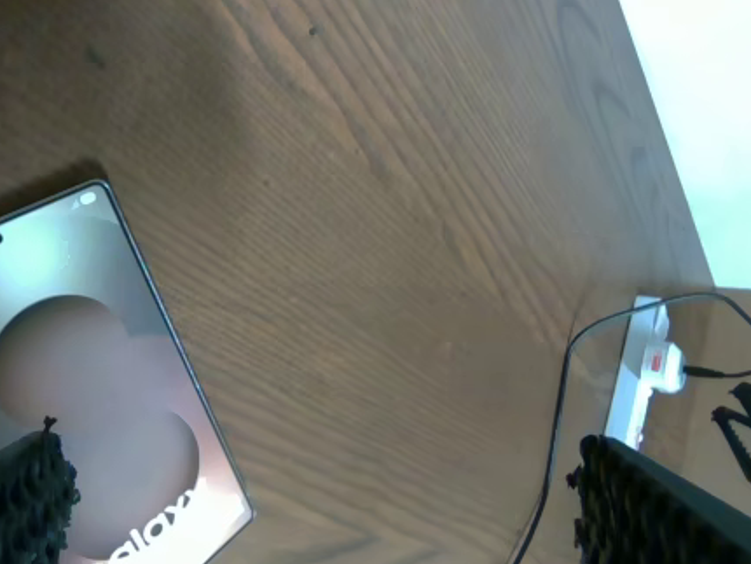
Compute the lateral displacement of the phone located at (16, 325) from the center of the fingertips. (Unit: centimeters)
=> left 9.8
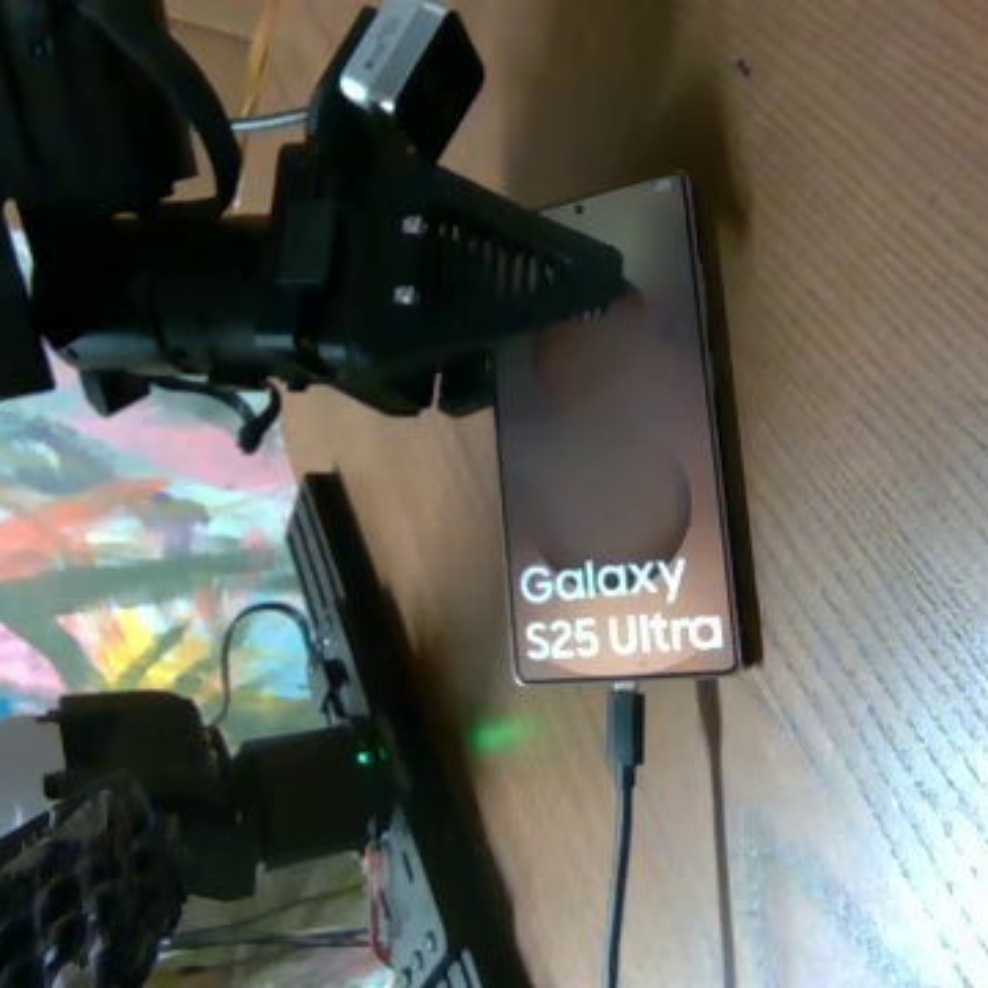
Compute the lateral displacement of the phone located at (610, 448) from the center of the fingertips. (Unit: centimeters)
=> right 1.1
